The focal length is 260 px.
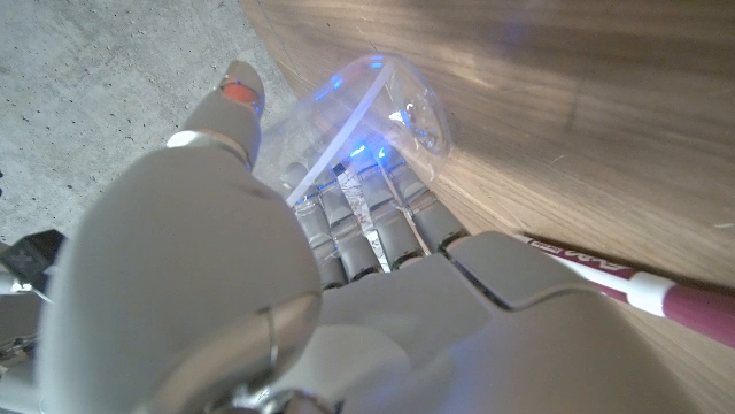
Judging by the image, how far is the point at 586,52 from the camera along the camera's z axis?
9.4 centimetres

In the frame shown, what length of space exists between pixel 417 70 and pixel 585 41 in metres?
0.098

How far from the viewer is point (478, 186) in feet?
0.711

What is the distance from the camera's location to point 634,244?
12.7 cm

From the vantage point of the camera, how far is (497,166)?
0.581 feet

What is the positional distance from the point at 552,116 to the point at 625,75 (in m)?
0.032

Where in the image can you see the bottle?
[368, 115]

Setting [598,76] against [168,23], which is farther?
[168,23]

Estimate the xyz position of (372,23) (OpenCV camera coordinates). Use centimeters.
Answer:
(0.8, -13.4, 19.8)

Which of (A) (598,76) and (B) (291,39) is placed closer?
(A) (598,76)

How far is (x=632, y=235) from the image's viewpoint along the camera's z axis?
12.4cm

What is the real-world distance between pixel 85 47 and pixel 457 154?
767mm

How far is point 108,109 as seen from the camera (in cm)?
59.4

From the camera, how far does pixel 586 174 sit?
12.4 centimetres

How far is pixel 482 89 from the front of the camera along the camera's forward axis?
0.146m

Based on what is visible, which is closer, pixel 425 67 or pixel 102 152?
pixel 425 67

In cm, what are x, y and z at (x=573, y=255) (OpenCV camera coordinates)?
(12.9, 2.4, 15.7)
